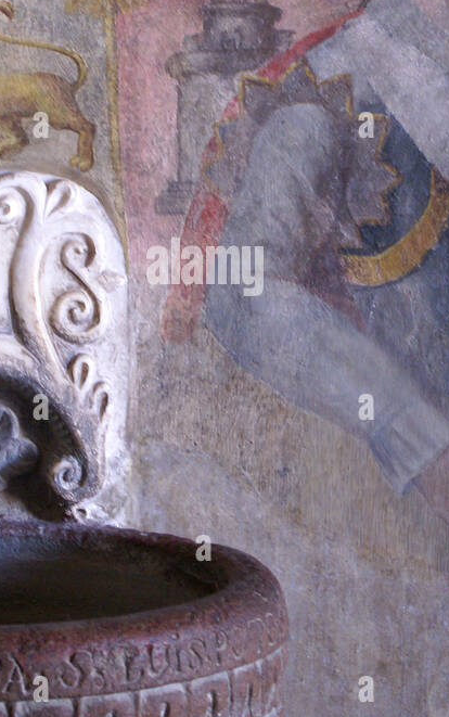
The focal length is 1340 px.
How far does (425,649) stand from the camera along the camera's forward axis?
2758 mm

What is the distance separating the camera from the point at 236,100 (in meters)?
2.69

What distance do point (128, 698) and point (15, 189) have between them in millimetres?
1122

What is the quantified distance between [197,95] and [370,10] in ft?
1.30

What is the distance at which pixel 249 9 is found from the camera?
2.69 metres

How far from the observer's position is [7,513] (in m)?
2.64

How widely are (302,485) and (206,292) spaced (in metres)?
0.44

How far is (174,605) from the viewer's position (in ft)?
7.10

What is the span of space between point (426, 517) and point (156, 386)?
614 mm

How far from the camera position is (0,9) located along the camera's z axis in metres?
2.63

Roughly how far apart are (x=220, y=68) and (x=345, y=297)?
53cm

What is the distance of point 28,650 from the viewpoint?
1827mm

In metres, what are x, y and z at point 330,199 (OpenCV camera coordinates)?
(0.22, -0.33, 2.73)

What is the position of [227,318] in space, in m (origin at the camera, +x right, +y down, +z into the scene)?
(0.01, -0.08, 2.71)

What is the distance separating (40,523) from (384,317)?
0.80 m

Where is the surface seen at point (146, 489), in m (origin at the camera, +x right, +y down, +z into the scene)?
(-0.16, 0.26, 2.70)

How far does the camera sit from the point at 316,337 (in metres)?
2.72

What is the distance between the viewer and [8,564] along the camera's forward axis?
251 centimetres
